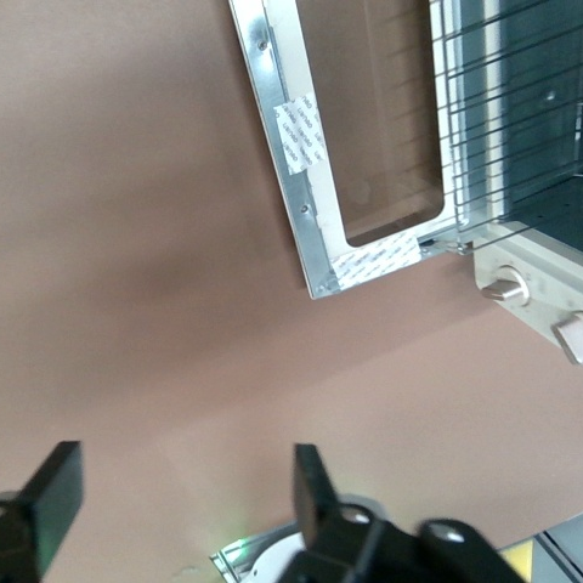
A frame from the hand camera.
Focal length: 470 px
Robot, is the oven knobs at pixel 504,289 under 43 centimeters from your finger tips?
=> yes
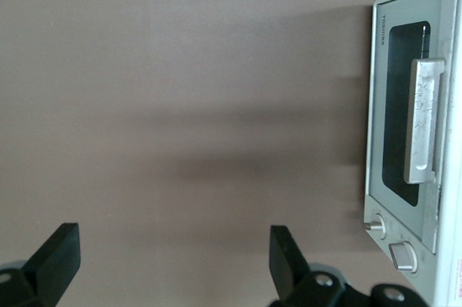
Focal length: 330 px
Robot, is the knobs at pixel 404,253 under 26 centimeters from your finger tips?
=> no
